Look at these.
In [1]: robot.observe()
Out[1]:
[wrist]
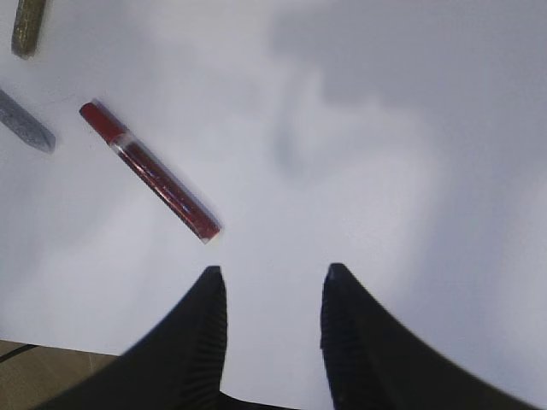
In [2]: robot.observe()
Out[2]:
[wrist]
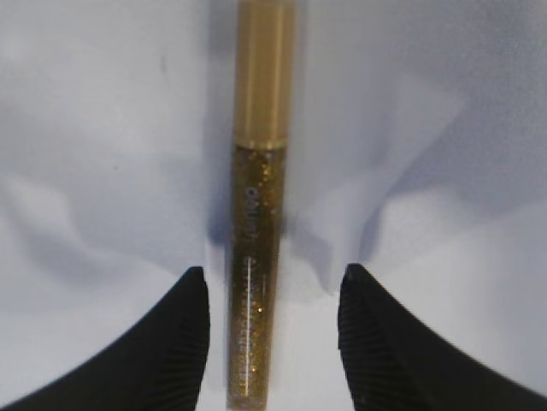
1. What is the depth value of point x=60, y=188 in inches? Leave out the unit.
4.9
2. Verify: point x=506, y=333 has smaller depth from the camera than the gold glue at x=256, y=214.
No.
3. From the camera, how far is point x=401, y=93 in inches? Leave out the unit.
4.1
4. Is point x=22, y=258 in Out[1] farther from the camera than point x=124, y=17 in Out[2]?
Yes.
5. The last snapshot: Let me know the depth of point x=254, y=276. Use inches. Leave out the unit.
4.7
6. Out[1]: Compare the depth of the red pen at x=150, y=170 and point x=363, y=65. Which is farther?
red pen at x=150, y=170
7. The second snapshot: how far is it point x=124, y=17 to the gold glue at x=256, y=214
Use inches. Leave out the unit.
2.3
